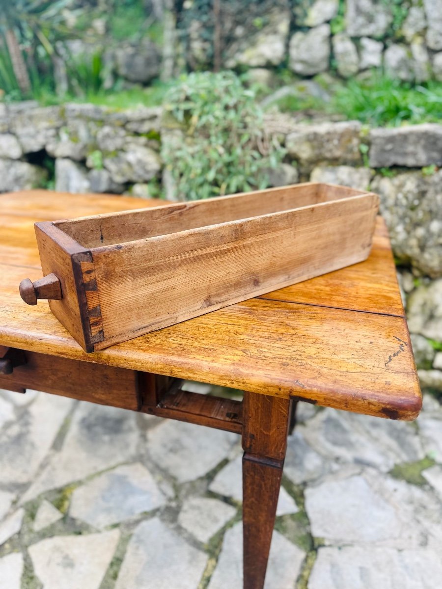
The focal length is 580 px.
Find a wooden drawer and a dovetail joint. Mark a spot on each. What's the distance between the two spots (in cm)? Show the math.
Wooden drawer: at (194, 256), depth ≈ 84.1 cm
Dovetail joint: at (92, 301), depth ≈ 77.2 cm
Gap across the image ≈ 14.8 cm
Depth gap = 84.1 - 77.2 = 6.9 cm
Straight-line distance = √(gap across the image² + depth gap²) = √(14.8² + 6.9²) = 16.3 cm
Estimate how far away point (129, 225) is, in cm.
93.4
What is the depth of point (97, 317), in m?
0.785
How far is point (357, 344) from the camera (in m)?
0.823
